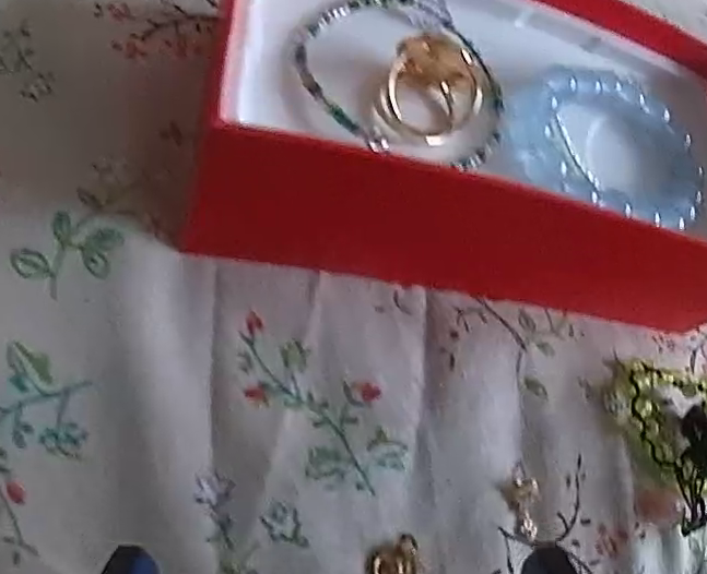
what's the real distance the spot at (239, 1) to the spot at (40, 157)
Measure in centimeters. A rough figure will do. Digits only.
7
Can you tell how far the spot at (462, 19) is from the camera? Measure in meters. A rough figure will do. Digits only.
0.19
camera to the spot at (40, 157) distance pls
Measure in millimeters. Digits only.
169
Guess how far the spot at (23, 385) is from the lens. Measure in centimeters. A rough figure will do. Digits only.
14
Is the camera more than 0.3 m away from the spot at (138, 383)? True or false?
false
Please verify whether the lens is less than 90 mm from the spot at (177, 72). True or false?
false
